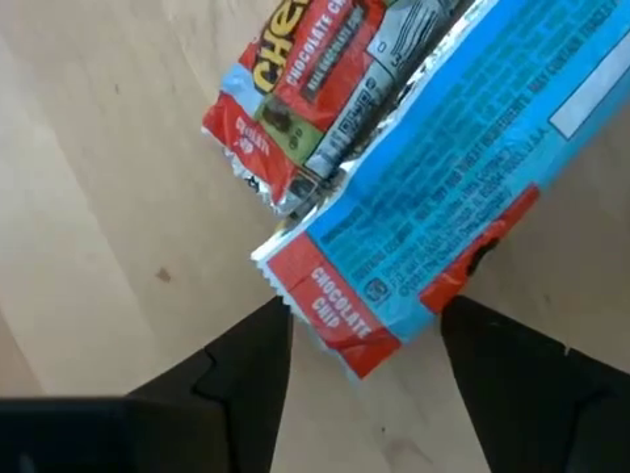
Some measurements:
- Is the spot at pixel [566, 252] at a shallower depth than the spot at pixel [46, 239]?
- yes
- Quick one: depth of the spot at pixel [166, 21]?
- 10.9 cm
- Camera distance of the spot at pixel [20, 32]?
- 11.8 cm
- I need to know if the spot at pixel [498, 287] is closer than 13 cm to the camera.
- yes
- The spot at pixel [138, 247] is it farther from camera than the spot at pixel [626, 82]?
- yes
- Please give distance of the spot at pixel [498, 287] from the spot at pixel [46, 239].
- 12.6 cm
